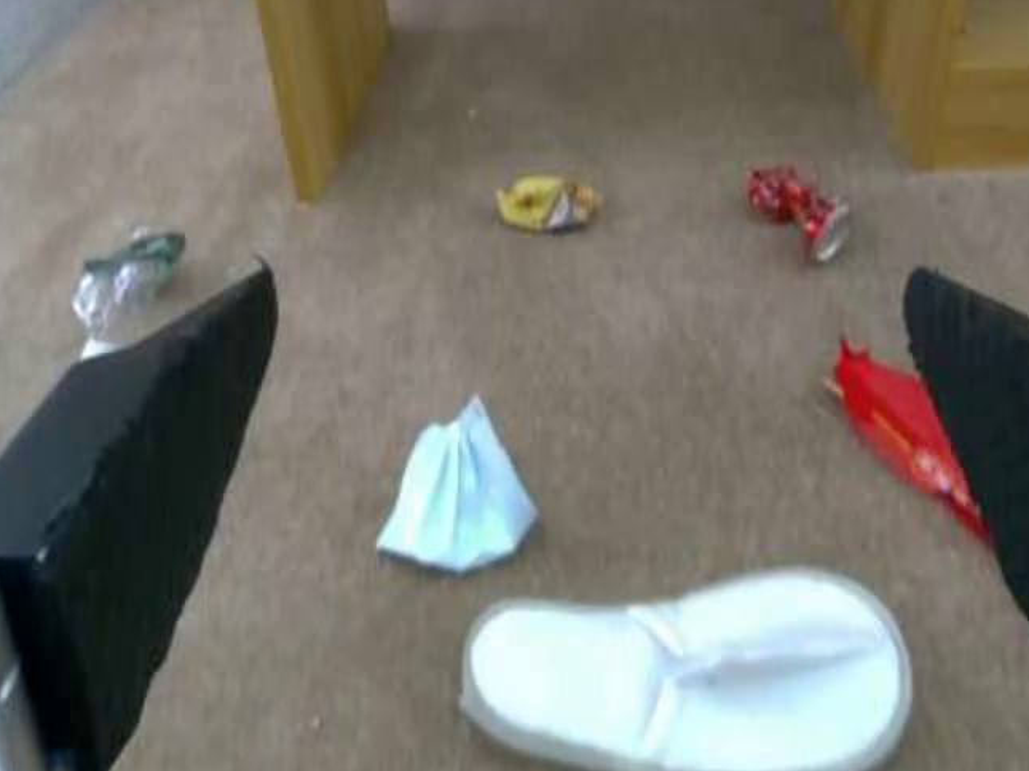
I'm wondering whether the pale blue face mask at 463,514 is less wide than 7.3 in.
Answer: Yes.
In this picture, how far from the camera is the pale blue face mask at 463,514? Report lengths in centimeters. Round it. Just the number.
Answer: 54
